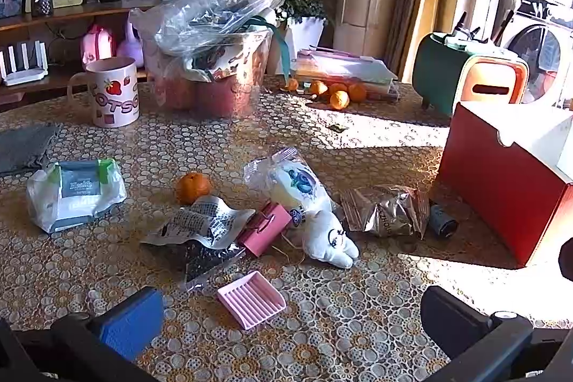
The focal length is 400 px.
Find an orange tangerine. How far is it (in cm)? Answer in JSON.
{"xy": [192, 186], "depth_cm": 41.8}
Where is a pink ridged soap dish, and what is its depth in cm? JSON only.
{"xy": [250, 299], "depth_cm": 32.8}
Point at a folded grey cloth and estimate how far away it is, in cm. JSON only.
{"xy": [18, 151], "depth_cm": 47.7}
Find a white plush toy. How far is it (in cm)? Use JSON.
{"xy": [324, 231], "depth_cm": 36.2}
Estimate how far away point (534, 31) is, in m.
1.712
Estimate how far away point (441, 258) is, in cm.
39.3
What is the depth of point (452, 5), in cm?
160.4
